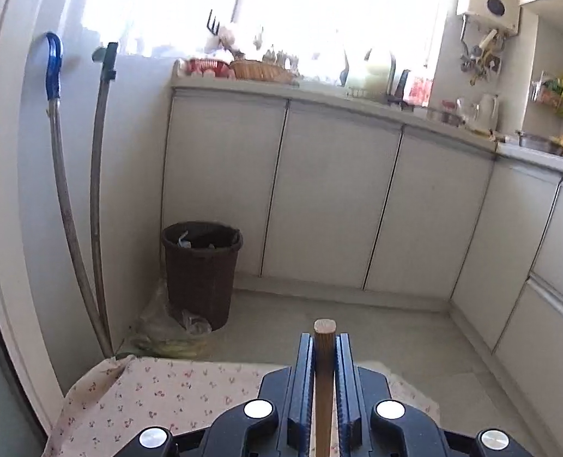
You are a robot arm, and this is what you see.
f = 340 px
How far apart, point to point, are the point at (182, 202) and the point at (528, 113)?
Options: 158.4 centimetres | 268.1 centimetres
158.4 centimetres
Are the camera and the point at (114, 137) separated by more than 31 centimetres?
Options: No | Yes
Yes
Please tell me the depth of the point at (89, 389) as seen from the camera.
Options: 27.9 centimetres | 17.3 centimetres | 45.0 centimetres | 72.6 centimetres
45.0 centimetres
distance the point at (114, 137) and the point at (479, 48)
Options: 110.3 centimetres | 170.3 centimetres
170.3 centimetres
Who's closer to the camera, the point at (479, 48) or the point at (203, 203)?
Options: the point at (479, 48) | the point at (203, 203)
the point at (203, 203)
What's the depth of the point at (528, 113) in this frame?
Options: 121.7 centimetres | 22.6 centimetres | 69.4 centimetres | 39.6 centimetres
121.7 centimetres
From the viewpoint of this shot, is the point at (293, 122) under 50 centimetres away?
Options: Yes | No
No
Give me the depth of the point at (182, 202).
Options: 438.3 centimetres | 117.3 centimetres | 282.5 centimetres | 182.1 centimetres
117.3 centimetres
